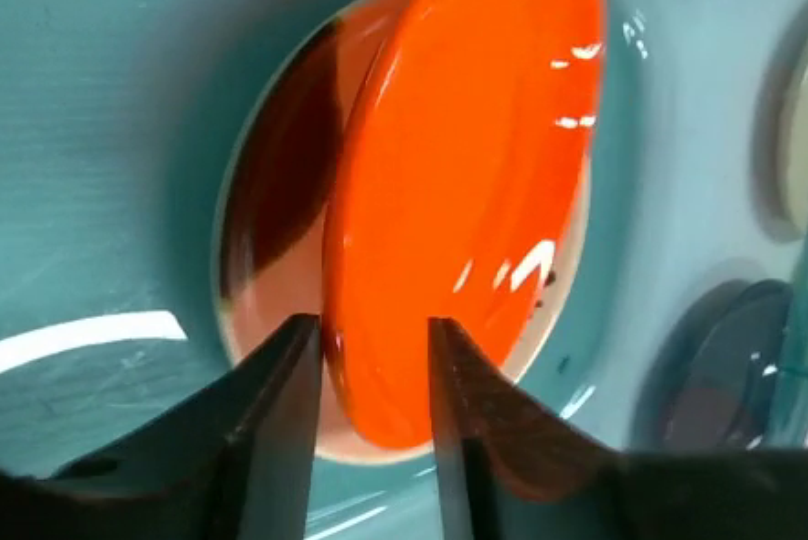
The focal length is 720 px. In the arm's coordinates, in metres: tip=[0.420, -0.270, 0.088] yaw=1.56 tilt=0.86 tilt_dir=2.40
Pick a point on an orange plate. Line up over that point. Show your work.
Orange plate: at (474, 114)
Spot straight below the gripper: (349, 318)
Gap right in the image ~ 0.053 m
Gap up in the image ~ 0.040 m
Image right, in the arm's axes = (cos(yaw), sin(yaw)) = (cos(1.56), sin(1.56)) = (0.011, 1.000)
Image up, in the arm's axes = (-sin(yaw), cos(yaw)) = (-1.000, 0.011)
Move = gap right * image right + gap up * image up = 0.053 * (0.011, 1.000) + 0.040 * (-1.000, 0.011) = (-0.039, 0.053) m
Goal = tip + move = (0.420, -0.270) + (-0.039, 0.053) = (0.381, -0.217) m
Length of the move = sqrt((-0.039)**2 + 0.053**2) = 0.066 m
Lined up already (within 0.02 m)? 0.066 >= 0.02, so no
